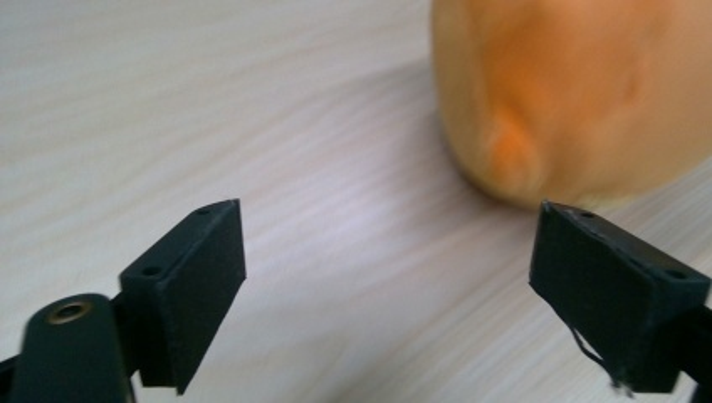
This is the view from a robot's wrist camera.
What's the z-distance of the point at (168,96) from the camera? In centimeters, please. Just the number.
21.6
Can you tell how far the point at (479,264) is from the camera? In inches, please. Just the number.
6.5
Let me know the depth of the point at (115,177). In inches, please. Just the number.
7.1
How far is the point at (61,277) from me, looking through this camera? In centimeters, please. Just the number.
15.1
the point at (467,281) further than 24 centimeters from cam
no
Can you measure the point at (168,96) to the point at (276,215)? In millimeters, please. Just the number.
109
